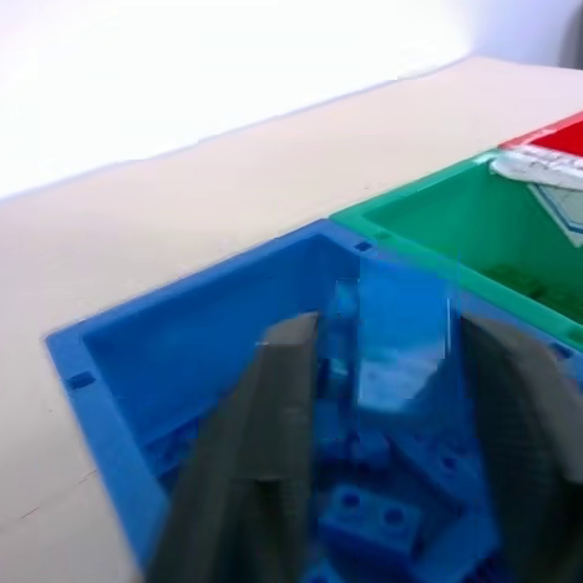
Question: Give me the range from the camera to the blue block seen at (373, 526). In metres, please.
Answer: 0.170 m

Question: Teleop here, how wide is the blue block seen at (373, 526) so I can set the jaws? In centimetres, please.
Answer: 2.1 cm

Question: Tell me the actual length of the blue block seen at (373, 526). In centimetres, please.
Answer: 3.3 cm

